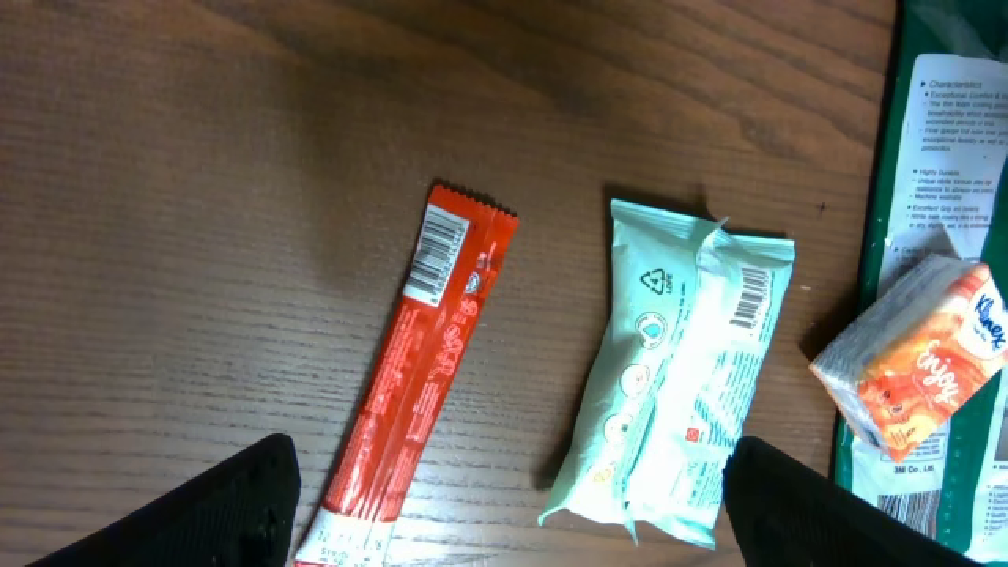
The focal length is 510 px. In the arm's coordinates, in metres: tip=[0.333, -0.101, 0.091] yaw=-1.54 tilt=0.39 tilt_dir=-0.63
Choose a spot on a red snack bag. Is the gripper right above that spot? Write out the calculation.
Red snack bag: pixel (466, 230)
Spot straight below the gripper: (441, 340)
Gap right in the image: about 0.009 m
Gap up in the image: about 0.040 m
Image right, in the arm's axes = (cos(yaw), sin(yaw)) = (cos(-1.54), sin(-1.54)) = (0.031, -1.000)
Image up, in the arm's axes = (-sin(yaw), cos(yaw)) = (1.000, 0.031)
Move = gap right * image right + gap up * image up = 0.009 * (0.031, -1.000) + 0.040 * (1.000, 0.031) = (0.040, -0.008) m
New position = tip + move = (0.333, -0.101) + (0.040, -0.008) = (0.373, -0.109) m
Distance to move = sqrt(0.040^2 + (-0.008)^2) = 0.041 m
Lined up (within 0.02 m)? 0.041 >= 0.02, so no
